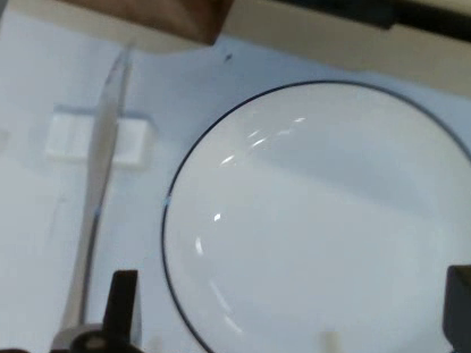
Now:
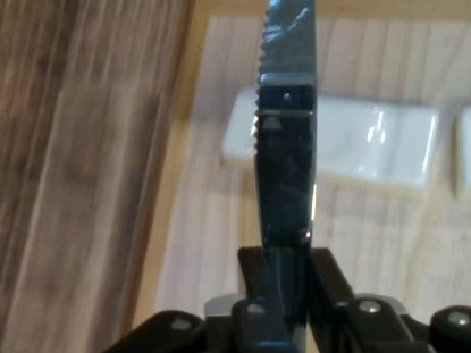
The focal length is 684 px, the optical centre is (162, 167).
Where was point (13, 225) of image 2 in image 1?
out of view
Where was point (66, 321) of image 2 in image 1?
out of view
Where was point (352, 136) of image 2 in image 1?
out of view
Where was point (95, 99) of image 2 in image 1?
out of view
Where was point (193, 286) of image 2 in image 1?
out of view
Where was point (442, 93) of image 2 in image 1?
out of view
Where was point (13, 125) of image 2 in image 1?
out of view
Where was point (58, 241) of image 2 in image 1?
out of view
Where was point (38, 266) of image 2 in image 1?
out of view
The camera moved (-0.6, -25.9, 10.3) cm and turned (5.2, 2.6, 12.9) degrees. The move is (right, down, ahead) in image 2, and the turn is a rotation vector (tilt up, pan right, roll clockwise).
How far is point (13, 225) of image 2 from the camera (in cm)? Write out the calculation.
Same point in image 1: out of view, so can't triangulate
Depth ≈ 29.5 cm
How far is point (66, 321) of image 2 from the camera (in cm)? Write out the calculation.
Same point in image 1: out of view, so can't triangulate
Depth ≈ 27.7 cm
